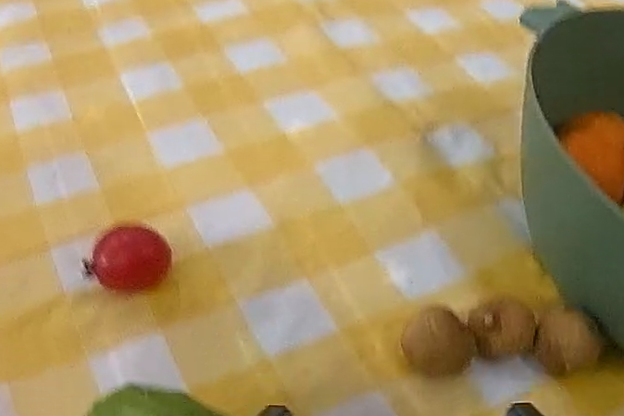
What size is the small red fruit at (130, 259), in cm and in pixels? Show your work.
Physical size ~ 2.7 cm
Edge pixels: (115, 292), (146, 226)
Apparent size = sqrt((146 - 115)**2 + (292 - 226)**2) = 73 px
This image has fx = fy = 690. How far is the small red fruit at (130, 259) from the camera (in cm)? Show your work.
Depth = focal length * physical size / apparent size = 690 * 2.7 / 73 = 25.5 cm
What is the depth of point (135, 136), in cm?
31.3
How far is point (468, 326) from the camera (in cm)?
25.8
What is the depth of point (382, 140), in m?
0.339
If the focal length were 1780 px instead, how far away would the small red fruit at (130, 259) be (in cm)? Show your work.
Depth = focal length * physical size / apparent size = 1780 * 2.7 / 73 = 65.8 cm
